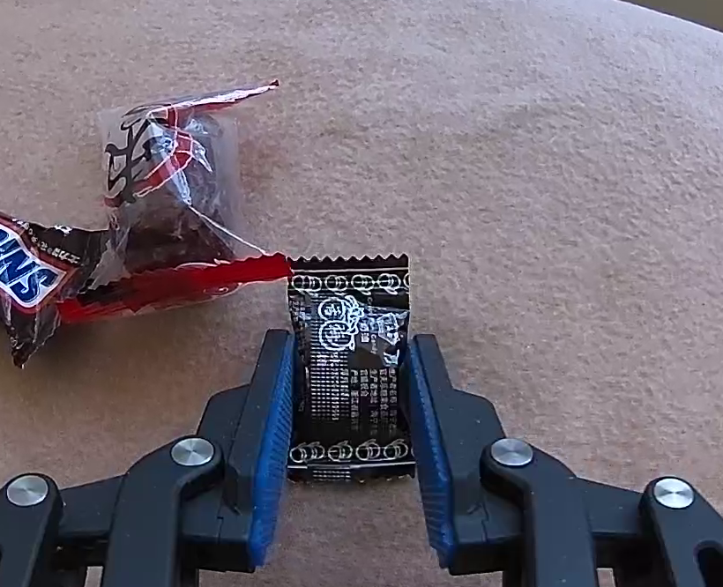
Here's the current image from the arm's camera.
[request] Now find how far point x=141, y=314 is from point x=599, y=502. Measure in cm.
[reply] 11.3 cm.
[request] What's the camera depth reading for point x=188, y=39? Measure in cm.
[reply] 17.4 cm.
[request] please estimate depth for point x=629, y=561
Measure in cm.
[reply] 7.0 cm.
[request] I'd like the distance from the camera to point x=627, y=115. Measure in cm.
[reply] 16.1 cm.
[request] What is the distance between the camera and point x=560, y=145? Measure in cm.
[reply] 15.5 cm.
[request] Depth-wise, point x=599, y=502 or point x=265, y=584: which comes first?
[reply] Point x=599, y=502.
